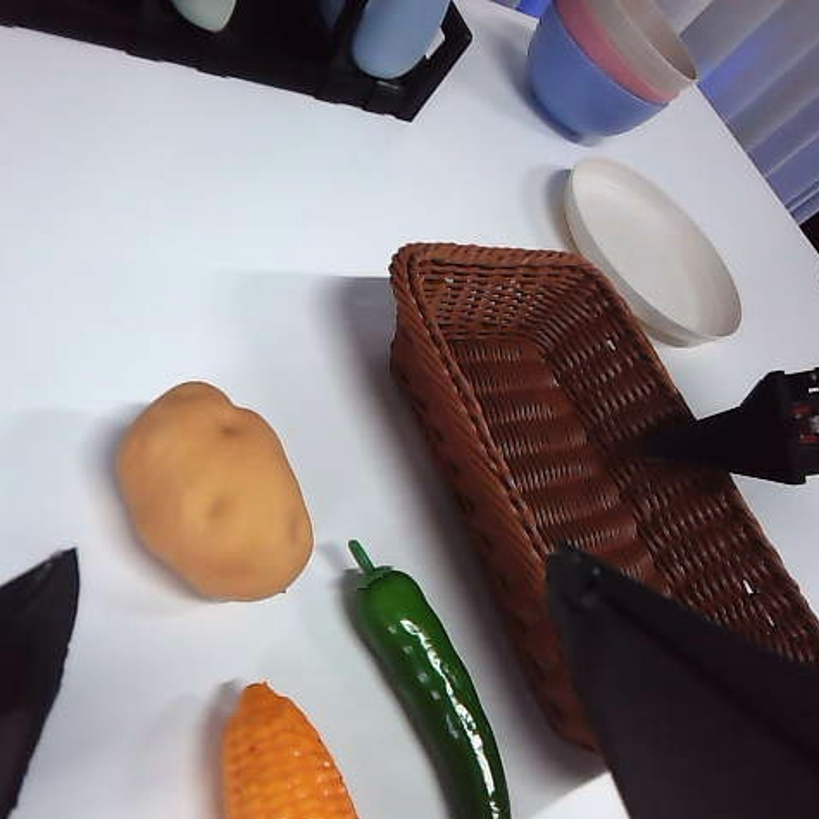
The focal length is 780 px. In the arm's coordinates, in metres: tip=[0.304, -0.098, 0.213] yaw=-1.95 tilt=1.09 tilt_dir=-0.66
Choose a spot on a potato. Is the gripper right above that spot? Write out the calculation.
Potato: at (212, 492)
Where the gripper would land: (48, 805)
Error right in the picture ≈ 0.025 m
Error up in the picture ≈ 0.095 m
Picture right, in the arm's axes = (cos(yaw), sin(yaw)) = (cos(-1.95), sin(-1.95)) = (-0.370, -0.929)
Picture up, in the arm's axes = (-sin(yaw), cos(yaw)) = (0.929, -0.370)
Move = error right · picture right + error up · picture up = 0.025 · (-0.370, -0.929) + 0.095 · (0.929, -0.370) = (0.079, -0.058) m
Goal = tip + move = (0.304, -0.098) + (0.079, -0.058) = (0.383, -0.156) m
Distance to move = √(0.079² + (-0.058)²) = 0.098 m
Lined up (within 0.02 m)? 0.098 ≥ 0.02, so no
